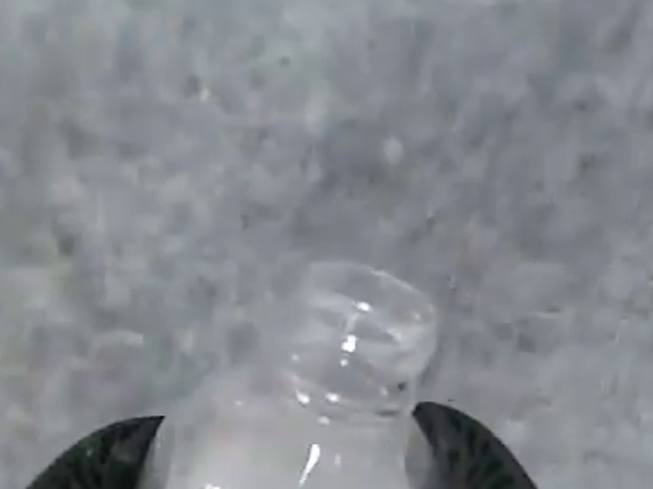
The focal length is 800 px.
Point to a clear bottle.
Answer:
(350,341)

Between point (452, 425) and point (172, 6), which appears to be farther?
point (172, 6)

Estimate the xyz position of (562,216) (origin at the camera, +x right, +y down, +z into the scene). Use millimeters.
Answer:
(49, -6, 170)

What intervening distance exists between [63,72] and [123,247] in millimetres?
35

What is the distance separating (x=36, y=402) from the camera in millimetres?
168

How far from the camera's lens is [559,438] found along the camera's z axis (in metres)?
0.180

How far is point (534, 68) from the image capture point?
0.536 feet

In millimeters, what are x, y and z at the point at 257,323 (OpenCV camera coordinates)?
(-14, 17, 168)

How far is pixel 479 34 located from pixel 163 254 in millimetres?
76

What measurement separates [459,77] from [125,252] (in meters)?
0.075

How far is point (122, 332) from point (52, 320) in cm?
1.4

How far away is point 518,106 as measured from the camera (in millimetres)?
164

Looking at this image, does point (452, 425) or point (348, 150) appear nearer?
point (452, 425)

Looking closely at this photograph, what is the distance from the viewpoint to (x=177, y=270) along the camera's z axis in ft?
0.541

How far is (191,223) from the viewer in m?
0.163

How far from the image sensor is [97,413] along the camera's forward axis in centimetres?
16.9

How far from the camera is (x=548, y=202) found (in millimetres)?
169
